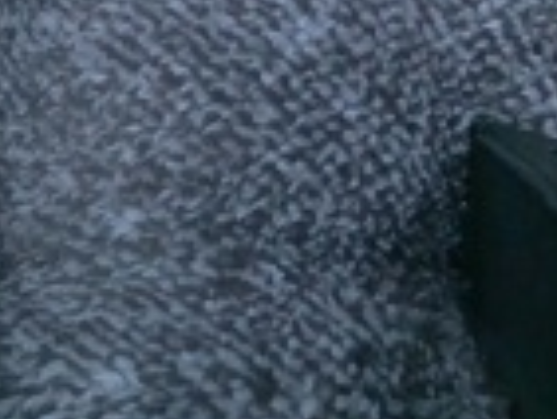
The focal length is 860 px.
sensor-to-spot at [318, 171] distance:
4 inches
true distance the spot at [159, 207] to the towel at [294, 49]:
1 inch
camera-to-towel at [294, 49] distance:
4 inches
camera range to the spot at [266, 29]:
4 inches
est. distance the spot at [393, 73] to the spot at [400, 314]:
1 inch
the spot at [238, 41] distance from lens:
4 inches
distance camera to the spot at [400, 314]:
4 inches
